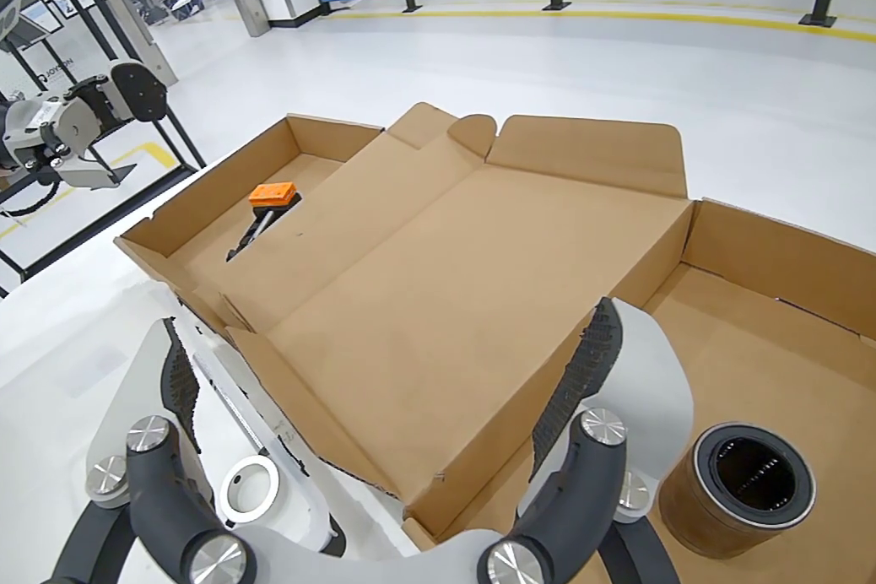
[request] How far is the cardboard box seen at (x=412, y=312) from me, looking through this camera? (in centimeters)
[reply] about 32.6 cm
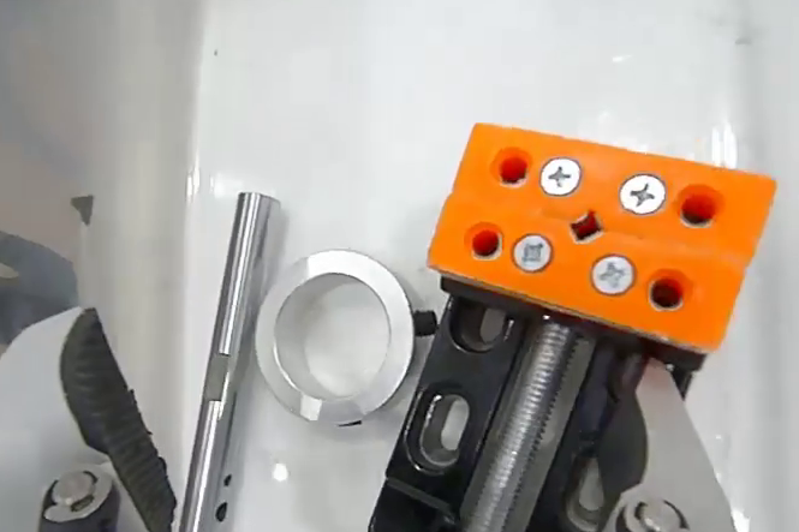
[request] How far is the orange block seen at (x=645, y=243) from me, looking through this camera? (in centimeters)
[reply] about 10.7 cm
